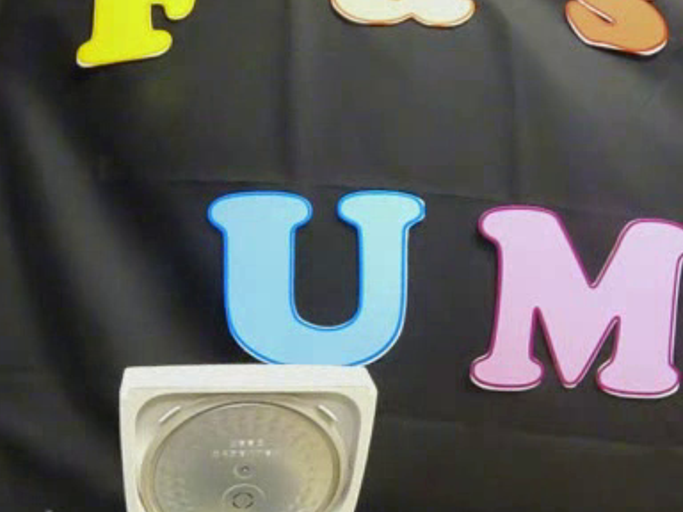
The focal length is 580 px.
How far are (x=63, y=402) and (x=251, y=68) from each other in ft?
2.415

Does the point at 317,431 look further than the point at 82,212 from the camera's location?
No

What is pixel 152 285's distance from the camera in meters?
0.884

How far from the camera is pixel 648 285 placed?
0.820 metres

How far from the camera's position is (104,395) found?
34.25 inches

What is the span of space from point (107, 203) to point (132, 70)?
276mm

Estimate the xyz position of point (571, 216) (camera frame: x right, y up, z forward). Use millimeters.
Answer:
(363, 84, 841)

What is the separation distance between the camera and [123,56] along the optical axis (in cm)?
90.3

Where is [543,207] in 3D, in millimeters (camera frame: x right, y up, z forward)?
(316, 95, 846)

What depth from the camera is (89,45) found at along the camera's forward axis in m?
0.904

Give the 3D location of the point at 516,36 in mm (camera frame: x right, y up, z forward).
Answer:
(314, 419, 859)

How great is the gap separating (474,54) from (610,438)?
0.710 metres

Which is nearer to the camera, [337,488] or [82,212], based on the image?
[337,488]

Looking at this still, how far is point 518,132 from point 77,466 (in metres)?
0.994

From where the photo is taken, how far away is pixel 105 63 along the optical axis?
2.963 feet

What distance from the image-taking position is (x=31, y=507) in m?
0.852

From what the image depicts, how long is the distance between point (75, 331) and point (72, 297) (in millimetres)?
67

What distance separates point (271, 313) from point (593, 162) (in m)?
0.590

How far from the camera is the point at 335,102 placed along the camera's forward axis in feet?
2.888

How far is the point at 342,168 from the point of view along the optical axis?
0.874 m

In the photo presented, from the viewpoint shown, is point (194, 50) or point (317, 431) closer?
point (317, 431)
